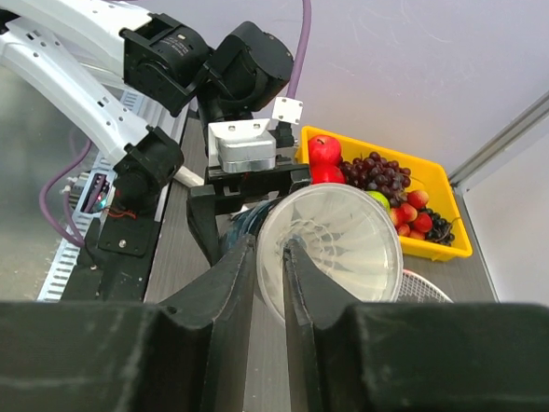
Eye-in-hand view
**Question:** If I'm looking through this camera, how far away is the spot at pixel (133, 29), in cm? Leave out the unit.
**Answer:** 35.5

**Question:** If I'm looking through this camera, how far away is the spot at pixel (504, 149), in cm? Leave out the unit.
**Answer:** 86.7

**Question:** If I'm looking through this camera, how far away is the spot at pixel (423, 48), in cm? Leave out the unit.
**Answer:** 69.9

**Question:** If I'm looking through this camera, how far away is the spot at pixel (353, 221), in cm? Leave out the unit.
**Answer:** 16.9

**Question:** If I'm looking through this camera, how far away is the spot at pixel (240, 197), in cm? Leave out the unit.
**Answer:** 35.8

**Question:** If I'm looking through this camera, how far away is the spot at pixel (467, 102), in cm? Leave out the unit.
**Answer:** 79.4

